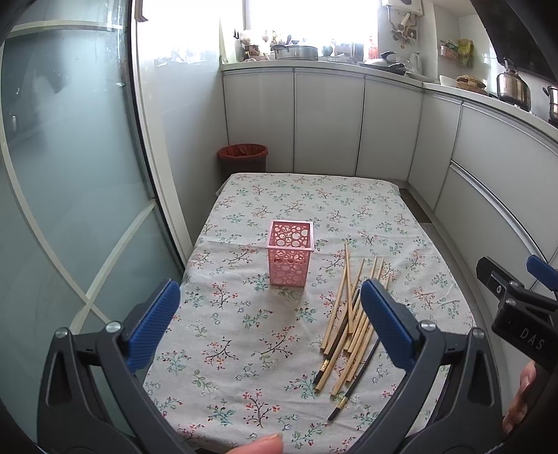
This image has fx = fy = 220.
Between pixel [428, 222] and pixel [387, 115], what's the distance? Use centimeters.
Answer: Around 67.8 cm.
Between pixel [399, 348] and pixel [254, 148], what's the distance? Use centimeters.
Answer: Around 120.3 cm.
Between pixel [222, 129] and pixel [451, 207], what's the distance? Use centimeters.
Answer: Around 129.6 cm.
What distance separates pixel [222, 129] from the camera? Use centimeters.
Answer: It's about 111.6 cm away.
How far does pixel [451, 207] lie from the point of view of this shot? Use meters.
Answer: About 0.777 m.
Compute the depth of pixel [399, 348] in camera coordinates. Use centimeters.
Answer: The depth is 6.0 cm.
